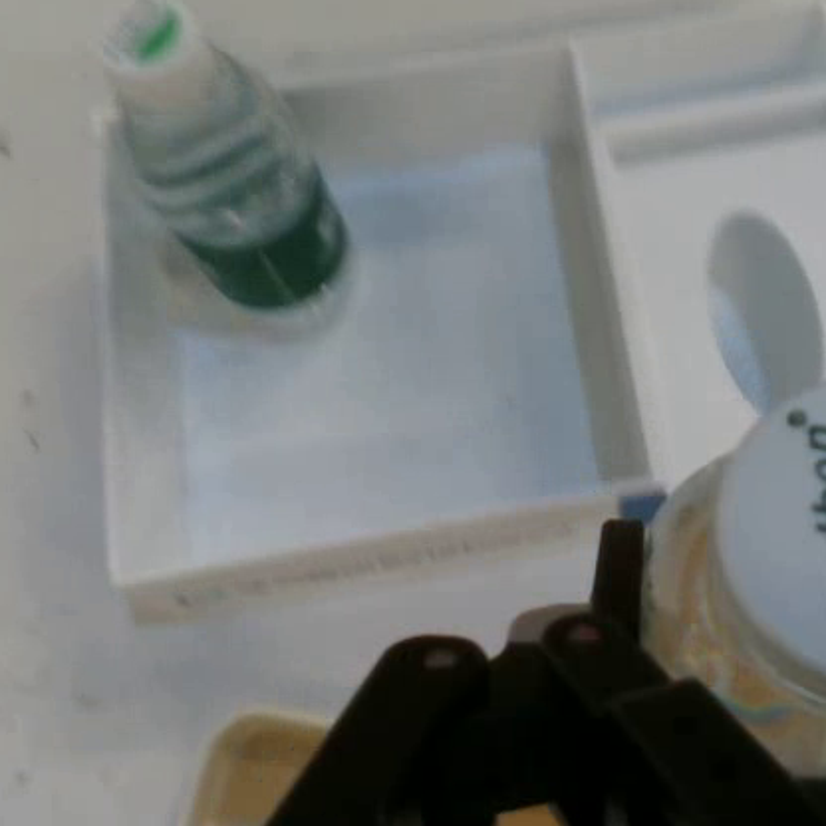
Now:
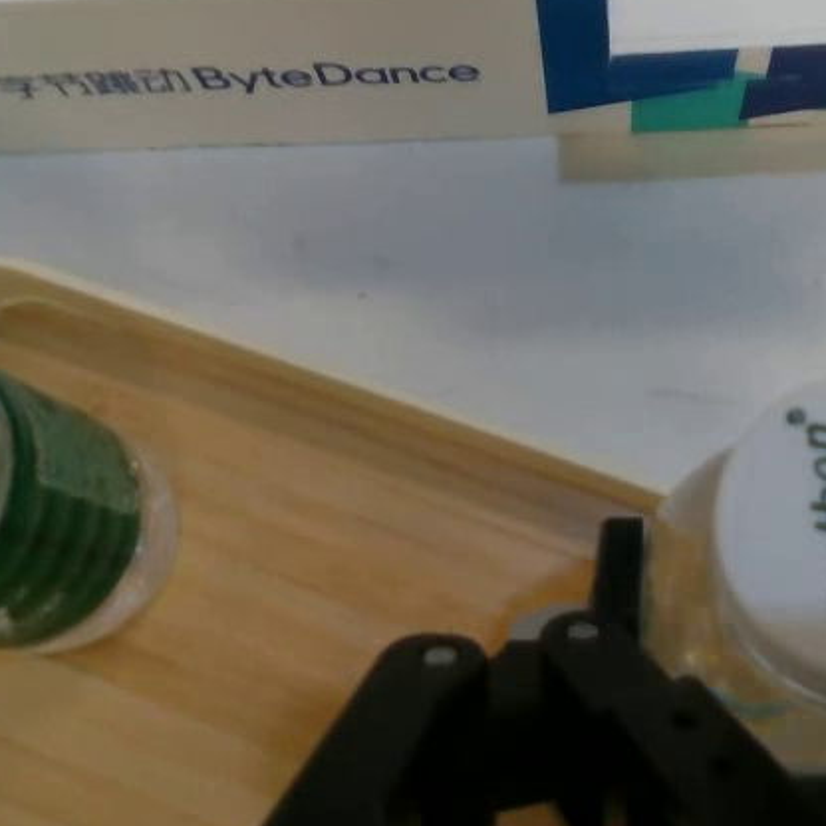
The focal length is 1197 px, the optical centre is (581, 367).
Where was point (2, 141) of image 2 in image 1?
[228, 611]
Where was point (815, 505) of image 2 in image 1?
moved
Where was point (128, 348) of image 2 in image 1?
hidden
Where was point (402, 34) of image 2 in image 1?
[527, 527]
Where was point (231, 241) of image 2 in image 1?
hidden
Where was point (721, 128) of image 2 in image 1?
hidden
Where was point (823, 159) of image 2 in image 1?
hidden
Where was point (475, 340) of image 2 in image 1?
hidden
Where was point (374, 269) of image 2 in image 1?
hidden
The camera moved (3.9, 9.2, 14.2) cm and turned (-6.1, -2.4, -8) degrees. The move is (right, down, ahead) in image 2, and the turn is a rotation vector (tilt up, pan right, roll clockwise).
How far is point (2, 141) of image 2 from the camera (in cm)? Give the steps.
Same point in image 1: (228, 611)
Lens distortion: too large to triangulate
Depth ≈ 34.9 cm
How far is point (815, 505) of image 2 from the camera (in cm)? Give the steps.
Same point in image 1: it moved, so can't triangulate
Depth ≈ 14.2 cm
